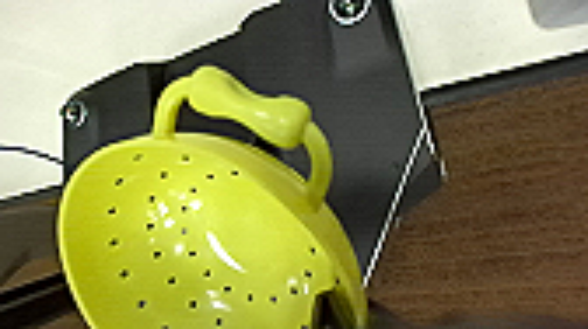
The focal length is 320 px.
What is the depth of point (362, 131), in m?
0.411
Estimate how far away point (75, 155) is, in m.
0.607
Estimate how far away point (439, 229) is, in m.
0.774
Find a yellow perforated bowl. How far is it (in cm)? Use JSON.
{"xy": [204, 246], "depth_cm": 16.0}
